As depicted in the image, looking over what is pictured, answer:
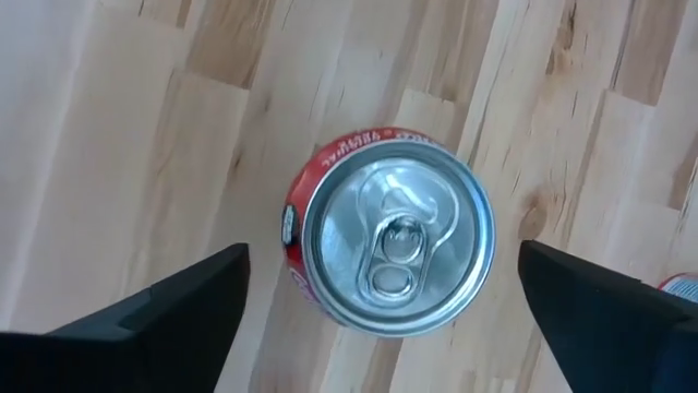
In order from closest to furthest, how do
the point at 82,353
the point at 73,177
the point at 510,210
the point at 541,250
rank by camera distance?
the point at 82,353 < the point at 541,250 < the point at 73,177 < the point at 510,210

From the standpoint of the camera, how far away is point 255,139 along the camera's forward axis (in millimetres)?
208

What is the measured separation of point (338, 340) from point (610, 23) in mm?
278

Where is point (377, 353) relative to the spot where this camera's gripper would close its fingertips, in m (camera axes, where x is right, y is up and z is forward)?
(0.007, -0.081, 0.119)

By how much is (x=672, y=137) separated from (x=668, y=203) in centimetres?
4.8

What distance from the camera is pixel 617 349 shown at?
7.1cm

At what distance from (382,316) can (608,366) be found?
0.171ft

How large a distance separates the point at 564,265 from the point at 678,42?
0.270 m

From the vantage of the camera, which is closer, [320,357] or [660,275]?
[320,357]

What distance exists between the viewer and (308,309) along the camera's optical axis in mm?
220

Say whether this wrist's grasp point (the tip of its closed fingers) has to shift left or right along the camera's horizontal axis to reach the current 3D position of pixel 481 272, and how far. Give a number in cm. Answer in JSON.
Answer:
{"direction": "right", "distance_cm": 2.8}

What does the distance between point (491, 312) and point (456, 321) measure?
25mm

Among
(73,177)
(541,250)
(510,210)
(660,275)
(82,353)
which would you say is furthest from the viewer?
(660,275)

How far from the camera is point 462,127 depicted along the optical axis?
227mm

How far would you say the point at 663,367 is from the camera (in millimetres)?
62

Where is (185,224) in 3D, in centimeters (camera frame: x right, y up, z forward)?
(-9.7, -1.5, 20.5)

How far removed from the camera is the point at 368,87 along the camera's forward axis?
8.50 inches

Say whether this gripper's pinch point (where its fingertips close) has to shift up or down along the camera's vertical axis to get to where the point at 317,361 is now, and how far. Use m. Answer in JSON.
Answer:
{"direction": "down", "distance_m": 0.084}

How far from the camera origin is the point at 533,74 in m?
0.231

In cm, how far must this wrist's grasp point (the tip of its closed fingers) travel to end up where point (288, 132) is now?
12.6

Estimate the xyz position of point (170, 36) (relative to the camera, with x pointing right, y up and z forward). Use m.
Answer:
(-0.102, 0.092, 0.197)

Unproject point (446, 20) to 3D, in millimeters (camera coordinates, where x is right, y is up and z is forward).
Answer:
(60, 112, 220)

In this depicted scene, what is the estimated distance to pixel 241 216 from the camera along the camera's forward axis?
0.210 metres

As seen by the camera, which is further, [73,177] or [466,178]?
[73,177]

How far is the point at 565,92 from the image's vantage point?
0.236 metres

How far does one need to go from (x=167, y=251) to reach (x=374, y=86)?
0.157 metres
